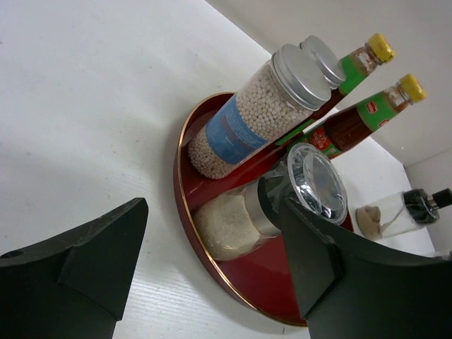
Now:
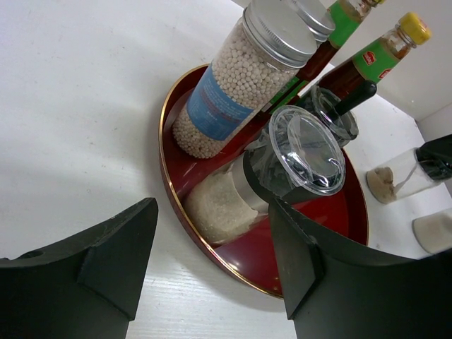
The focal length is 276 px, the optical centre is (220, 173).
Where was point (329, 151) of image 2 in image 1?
[335, 187]
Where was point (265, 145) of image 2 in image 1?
[282, 175]
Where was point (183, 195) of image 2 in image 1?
[192, 211]
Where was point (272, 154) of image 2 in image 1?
[289, 184]
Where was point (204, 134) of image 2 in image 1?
[219, 156]
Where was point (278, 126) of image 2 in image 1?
[295, 160]
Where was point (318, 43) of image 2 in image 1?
[331, 90]
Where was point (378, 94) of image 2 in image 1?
[372, 138]
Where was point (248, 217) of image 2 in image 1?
[251, 239]
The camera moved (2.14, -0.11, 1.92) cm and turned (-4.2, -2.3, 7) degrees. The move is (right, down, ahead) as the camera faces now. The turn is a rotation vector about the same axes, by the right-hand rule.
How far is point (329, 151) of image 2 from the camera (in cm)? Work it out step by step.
Match in image 1: (335, 187)
Lens distortion: small
Without the rotation = (335, 187) rotated by (4.2, 2.3, -7) degrees = (348, 152)
Parallax in x = 348 - 329 = 19 px
Pixels from centre = 348 - 220 = 128 px
Depth = (focal length * move right - pixels from centre * move ahead) / parallax = (276 * 2.14 - 128 * 1.92) / 19 = (590.64 - 245.76) / 19 = 344.88 / 19 = 18.2 cm
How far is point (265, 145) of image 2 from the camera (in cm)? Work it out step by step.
Match in image 1: (282, 175)
Lens distortion: small
Without the rotation = (282, 175) rotated by (4.2, 2.3, -7) degrees = (292, 146)
Parallax in x = 292 - 265 = 27 px
Pixels from centre = 292 - 220 = 72 px
Depth = (focal length * move right - pixels from centre * move ahead) / parallax = (276 * 2.14 - 72 * 1.92) / 27 = (590.64 - 138.24) / 27 = 452.4 / 27 = 16.8 cm
